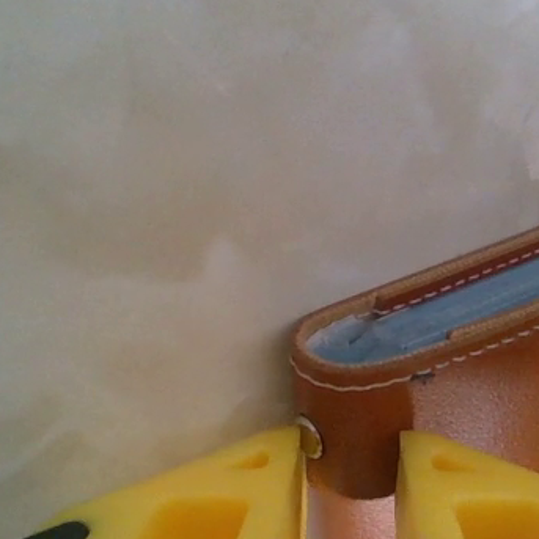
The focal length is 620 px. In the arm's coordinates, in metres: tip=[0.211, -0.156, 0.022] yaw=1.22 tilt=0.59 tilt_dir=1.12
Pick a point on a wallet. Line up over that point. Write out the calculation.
Wallet: at (516, 348)
Where the gripper would land: (351, 460)
Offset right in the picture ≈ 0.025 m
Offset up in the picture ≈ 0.016 m
Picture right, in the arm's axes = (cos(yaw), sin(yaw)) = (cos(1.22), sin(1.22)) = (0.344, 0.939)
Picture up, in the arm's axes = (-sin(yaw), cos(yaw)) = (-0.939, 0.344)
Move = offset right × picture right + offset up × picture up = 0.025 × (0.344, 0.939) + 0.016 × (-0.939, 0.344) = (-0.006, 0.029) m
New position = tip + move = (0.211, -0.156) + (-0.006, 0.029) = (0.205, -0.127) m
Length of the move = √((-0.006)² + 0.029²) = 0.030 m
Lined up before the move (within 0.02 m)? 0.030 ≥ 0.02, so no
